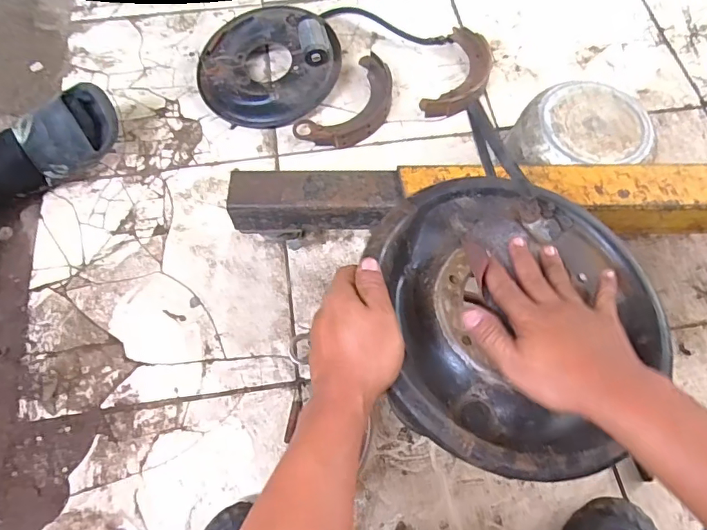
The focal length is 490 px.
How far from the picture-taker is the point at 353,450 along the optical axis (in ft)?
1.010

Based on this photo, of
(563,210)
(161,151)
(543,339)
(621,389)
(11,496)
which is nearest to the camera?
(621,389)

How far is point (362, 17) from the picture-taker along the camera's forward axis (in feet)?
3.274

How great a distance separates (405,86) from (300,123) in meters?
0.215

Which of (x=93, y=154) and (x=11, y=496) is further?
(x=93, y=154)

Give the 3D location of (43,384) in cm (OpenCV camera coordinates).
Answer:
(-44.4, 17.1, 71.0)

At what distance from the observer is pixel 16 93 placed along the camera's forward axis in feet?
2.971

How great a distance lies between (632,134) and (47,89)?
1013mm

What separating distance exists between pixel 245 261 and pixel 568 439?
1.803 feet

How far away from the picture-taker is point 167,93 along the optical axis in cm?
91.8

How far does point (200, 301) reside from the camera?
0.759 m

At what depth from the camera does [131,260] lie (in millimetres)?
789

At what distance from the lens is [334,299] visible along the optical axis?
0.380 metres

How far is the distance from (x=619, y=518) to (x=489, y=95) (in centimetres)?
70.3

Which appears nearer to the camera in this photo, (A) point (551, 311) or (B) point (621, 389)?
(B) point (621, 389)

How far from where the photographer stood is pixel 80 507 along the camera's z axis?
64.2 cm

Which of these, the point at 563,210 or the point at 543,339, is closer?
the point at 543,339

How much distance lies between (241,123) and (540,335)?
0.693 metres

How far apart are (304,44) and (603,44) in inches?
23.35

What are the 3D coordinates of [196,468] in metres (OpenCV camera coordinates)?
(-0.208, 0.270, 0.659)

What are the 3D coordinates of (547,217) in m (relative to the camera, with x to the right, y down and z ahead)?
(0.187, -0.046, 0.473)

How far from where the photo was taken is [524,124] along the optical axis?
2.519ft

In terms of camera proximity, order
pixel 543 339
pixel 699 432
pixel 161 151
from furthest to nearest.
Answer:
1. pixel 161 151
2. pixel 543 339
3. pixel 699 432
